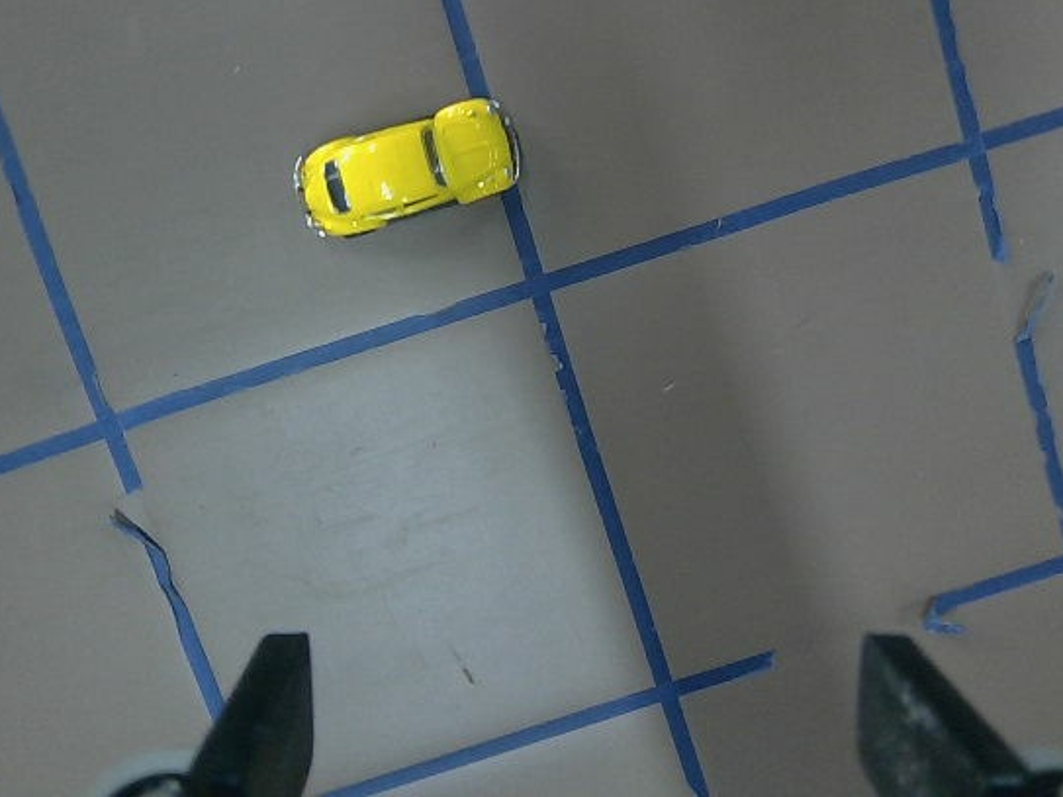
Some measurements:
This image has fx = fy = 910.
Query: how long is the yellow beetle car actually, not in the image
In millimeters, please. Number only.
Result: 111
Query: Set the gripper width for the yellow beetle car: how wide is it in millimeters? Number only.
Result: 41
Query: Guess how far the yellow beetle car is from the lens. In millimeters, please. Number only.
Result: 444
